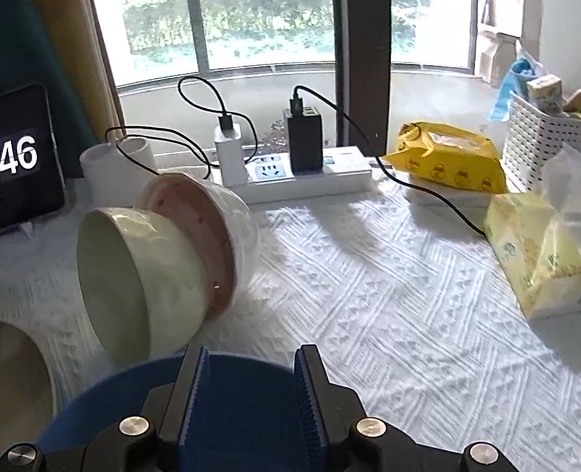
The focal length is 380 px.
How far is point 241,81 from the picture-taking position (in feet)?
5.892

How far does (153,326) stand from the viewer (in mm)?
202

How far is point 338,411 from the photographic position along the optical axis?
0.086m

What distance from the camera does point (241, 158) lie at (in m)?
0.394

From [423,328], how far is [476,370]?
5.5 centimetres

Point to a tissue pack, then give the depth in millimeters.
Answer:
(544, 258), 263 millimeters

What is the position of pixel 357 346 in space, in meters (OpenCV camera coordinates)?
(0.050, 0.081, 0.269)

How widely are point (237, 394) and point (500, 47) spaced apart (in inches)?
85.85

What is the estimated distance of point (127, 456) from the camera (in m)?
0.064

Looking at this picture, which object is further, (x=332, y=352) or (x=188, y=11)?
(x=188, y=11)

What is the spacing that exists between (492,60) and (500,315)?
200.5 centimetres

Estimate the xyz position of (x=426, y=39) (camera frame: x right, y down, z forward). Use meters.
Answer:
(0.790, -1.105, 1.843)

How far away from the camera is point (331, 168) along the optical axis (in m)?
0.429

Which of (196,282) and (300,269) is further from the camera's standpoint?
(300,269)

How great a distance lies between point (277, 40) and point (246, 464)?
1.930 meters

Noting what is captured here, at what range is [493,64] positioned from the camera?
5.649 feet

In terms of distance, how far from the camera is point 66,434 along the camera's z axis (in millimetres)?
140

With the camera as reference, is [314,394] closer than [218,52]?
Yes

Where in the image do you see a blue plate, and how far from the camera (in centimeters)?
(232, 469), 19.2 centimeters
